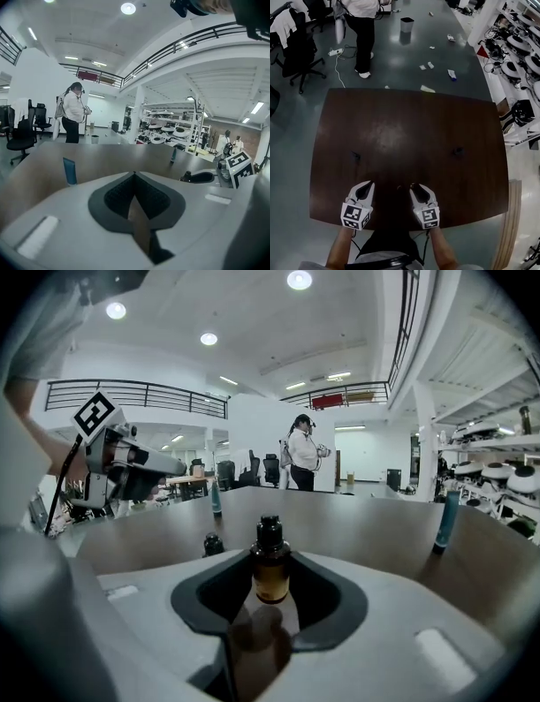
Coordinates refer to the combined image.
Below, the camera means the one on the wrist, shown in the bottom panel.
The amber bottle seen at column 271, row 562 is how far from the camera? The camera is 0.3 ft from the amber bottle seen at column 271, row 562.
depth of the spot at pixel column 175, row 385 Approximately 10.9 ft.
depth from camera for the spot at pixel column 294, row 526 Depth: 1.0 ft.
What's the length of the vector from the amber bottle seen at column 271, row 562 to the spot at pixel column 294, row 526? Looks like 0.7 ft.
